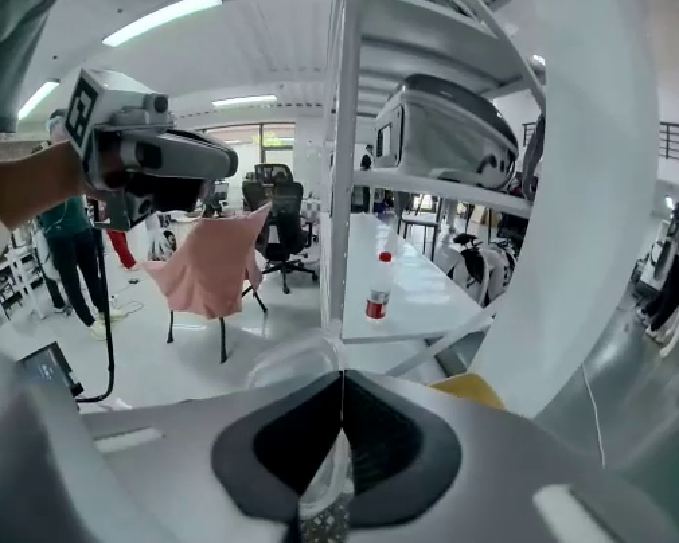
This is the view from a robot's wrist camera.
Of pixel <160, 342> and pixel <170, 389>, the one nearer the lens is pixel <170, 389>.
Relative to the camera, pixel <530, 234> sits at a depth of 0.37 m.
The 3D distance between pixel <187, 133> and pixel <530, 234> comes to 0.65 m.
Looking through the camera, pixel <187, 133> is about 0.16 m away.
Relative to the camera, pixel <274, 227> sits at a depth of 1.75 m.
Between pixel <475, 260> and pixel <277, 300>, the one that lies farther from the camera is pixel <277, 300>.
